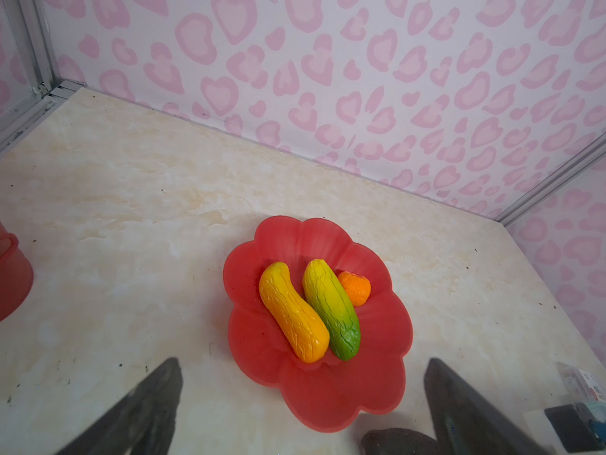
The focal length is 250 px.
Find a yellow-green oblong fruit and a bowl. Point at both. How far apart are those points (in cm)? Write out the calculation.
Yellow-green oblong fruit: at (326, 296), depth: about 32.6 cm
Bowl: at (328, 389), depth: about 28.3 cm
Offset in the image plane: about 8.6 cm
Depth offset = 32.6 - 28.3 = 4.3 cm
Total distance = sqrt(offset in the image plane^2 + depth offset^2) = sqrt(8.6^2 + 4.3^2) = 9.6 cm
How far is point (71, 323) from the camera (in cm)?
25.0
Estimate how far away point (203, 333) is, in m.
0.289
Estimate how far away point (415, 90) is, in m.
0.534
